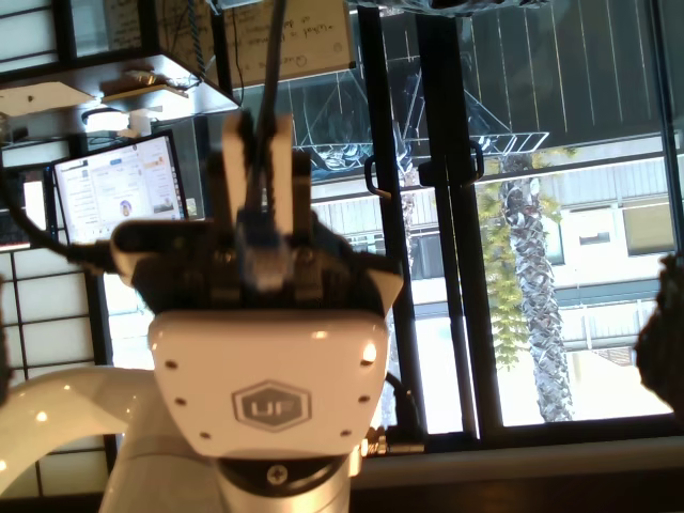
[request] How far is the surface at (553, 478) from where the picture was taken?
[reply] Around 2.10m.
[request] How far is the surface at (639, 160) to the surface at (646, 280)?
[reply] About 0.51m.
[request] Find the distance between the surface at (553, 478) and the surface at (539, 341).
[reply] 0.90m
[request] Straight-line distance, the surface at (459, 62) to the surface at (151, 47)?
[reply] Around 1.17m, point to point.
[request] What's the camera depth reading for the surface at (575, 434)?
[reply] That's 2.25m.
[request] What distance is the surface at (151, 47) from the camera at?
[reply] It's about 1.48m away.
